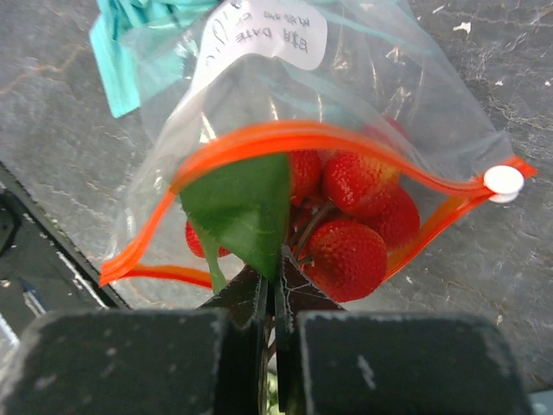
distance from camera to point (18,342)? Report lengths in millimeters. Point (18,342) has a depth from the camera of 379 mm.
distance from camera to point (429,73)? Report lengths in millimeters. Point (429,73) has a depth from the camera of 232 mm.
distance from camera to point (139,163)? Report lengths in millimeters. Point (139,163) has a depth from the camera of 327 mm.
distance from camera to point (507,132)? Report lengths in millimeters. Point (507,132) has a depth from the camera of 219 mm.
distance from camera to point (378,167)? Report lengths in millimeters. Point (378,167) has a depth from the camera of 156 mm.
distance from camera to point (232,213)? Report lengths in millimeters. Point (232,213) has a depth from the camera of 108 mm.
